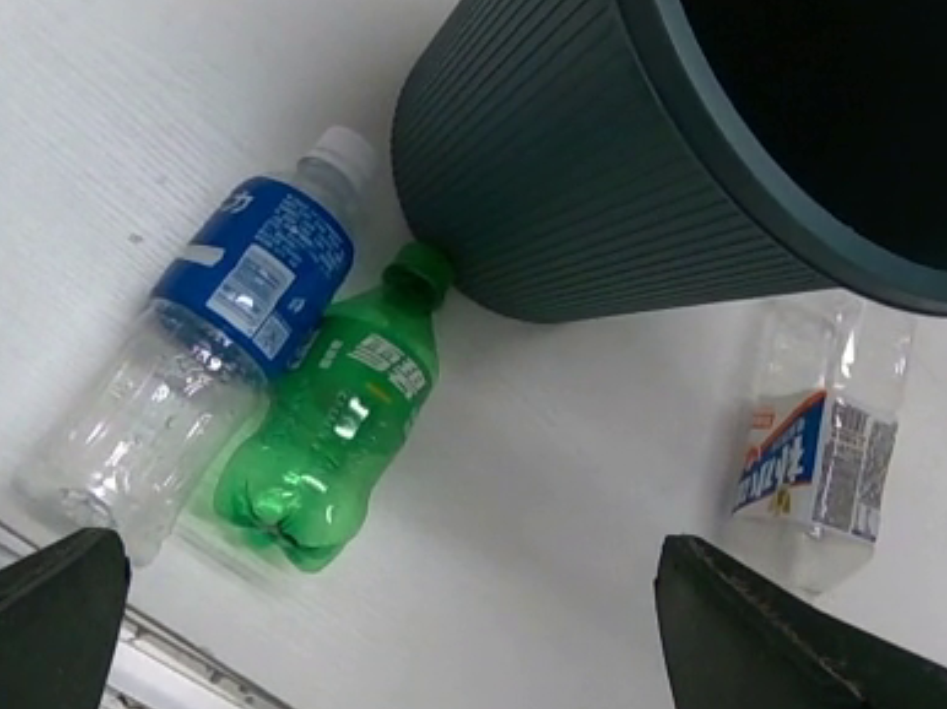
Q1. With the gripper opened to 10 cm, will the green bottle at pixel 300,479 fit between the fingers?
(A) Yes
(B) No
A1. A

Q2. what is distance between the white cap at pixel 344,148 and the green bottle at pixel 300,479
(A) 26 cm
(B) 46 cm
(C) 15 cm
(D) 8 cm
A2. C

